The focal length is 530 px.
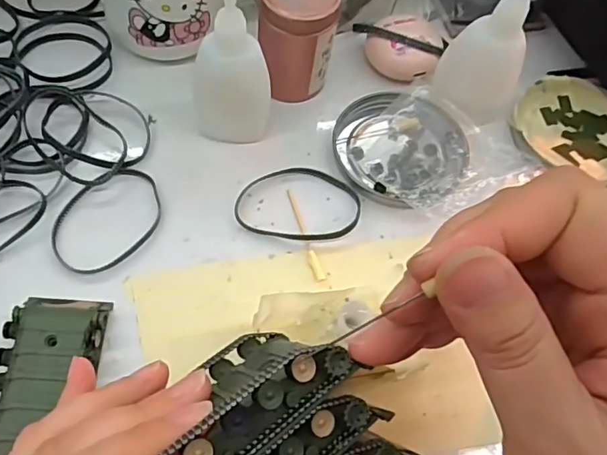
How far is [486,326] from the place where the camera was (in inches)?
5.12

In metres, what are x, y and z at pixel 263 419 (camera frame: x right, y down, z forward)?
(-0.012, 0.055, 0.149)

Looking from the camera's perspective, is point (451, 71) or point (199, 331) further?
point (451, 71)

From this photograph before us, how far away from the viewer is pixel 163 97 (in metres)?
0.337

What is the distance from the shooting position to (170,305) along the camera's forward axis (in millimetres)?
266

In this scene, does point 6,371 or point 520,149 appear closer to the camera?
point 6,371

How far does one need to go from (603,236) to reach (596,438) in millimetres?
47

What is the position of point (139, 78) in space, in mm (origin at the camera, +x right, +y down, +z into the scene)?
(-108, -97, 341)

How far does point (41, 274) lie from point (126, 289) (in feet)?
0.148

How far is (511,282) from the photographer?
12.8 centimetres

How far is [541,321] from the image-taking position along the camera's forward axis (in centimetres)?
13.0

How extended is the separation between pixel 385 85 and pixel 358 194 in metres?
0.084

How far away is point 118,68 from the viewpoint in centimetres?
34.0

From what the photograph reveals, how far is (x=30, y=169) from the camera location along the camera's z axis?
0.953 feet

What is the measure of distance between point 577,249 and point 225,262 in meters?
0.184

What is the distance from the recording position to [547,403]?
128mm

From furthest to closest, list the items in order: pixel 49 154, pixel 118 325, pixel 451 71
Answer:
1. pixel 451 71
2. pixel 49 154
3. pixel 118 325

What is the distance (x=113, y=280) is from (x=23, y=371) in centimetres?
6.1

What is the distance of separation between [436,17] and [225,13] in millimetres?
196

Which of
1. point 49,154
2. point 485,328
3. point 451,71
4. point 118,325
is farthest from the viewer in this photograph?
point 451,71

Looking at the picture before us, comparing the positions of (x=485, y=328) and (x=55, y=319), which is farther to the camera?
(x=55, y=319)

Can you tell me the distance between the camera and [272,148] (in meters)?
0.320

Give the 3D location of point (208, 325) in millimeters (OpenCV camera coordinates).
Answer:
(-49, 50, 263)
